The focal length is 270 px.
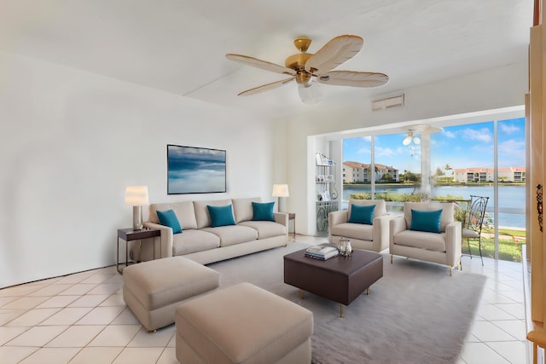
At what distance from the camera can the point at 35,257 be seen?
132 inches

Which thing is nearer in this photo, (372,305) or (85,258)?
(372,305)

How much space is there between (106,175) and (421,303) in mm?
4344

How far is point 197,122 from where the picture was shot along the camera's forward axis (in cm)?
501

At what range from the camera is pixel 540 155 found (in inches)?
31.6

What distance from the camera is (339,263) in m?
2.72

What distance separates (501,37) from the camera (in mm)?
2816

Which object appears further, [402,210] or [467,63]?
[402,210]

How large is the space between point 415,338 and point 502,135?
158 inches

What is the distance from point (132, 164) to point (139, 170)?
138mm

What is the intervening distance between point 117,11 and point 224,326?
2740mm

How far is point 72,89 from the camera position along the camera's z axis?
3609mm

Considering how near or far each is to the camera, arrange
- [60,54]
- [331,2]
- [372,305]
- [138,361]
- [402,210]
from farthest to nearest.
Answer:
[402,210] → [60,54] → [372,305] → [331,2] → [138,361]

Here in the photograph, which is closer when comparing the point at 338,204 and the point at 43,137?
the point at 43,137

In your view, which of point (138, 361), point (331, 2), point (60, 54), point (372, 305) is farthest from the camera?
point (60, 54)

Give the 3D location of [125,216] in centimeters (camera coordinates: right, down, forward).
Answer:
(-228, 54, 413)

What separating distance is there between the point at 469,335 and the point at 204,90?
454cm

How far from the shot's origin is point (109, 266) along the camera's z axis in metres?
3.95

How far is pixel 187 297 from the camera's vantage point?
2344 mm

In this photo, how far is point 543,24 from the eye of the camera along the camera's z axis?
26.6 inches

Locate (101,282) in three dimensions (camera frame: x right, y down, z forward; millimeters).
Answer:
(-2134, 1250, 3311)

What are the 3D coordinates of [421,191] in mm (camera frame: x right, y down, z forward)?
(3009, 190, 5391)

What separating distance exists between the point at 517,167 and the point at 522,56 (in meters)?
1.82
